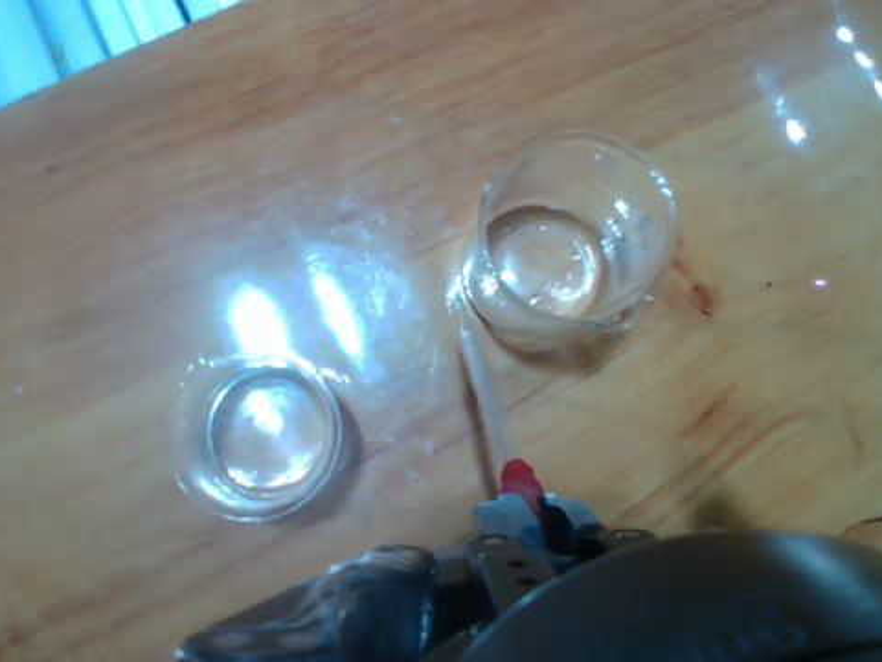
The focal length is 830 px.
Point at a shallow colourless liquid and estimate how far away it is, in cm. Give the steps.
Pixel: (544, 245)
Endpoints: (493, 262), (603, 262)
Apparent span = 603 - 493 = 110 px
Physical span ≈ 5.7 cm
Depth = focal length * physical span / apparent span = 830 * 5.7 / 110 = 43.0 cm
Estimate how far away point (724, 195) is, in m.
0.437
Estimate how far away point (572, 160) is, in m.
0.381
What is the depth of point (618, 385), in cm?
42.8
